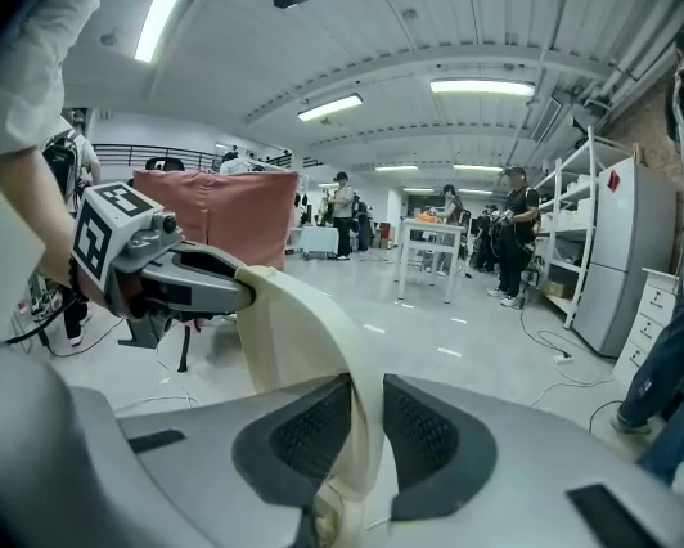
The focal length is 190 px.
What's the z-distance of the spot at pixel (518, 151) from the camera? Close to 278.3 centimeters.
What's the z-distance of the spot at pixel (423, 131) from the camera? Close to 322.8 centimeters.
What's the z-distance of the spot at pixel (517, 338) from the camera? Close to 107.9 centimeters.
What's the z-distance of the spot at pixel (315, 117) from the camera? Close to 332.8 centimeters.
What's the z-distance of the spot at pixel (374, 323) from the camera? Close to 142.7 centimeters.
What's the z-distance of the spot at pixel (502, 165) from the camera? Close to 369.2 centimeters.
